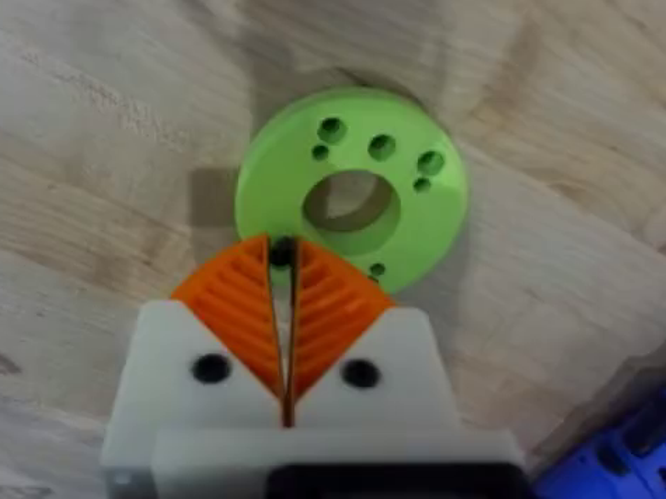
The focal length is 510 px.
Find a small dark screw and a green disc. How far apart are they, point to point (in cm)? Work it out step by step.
Small dark screw: pixel (211, 367), depth ≈ 14.6 cm
Green disc: pixel (354, 128), depth ≈ 17.9 cm
Gap in the image plane ≈ 8.8 cm
Depth gap = 17.9 − 14.6 = 3.3 cm
Total distance = √(gap in the image plane² + depth gap²) = √(8.8² + 3.3²) = 9.4 cm
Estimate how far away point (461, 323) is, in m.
0.252
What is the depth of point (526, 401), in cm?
28.4
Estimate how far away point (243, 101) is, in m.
0.193
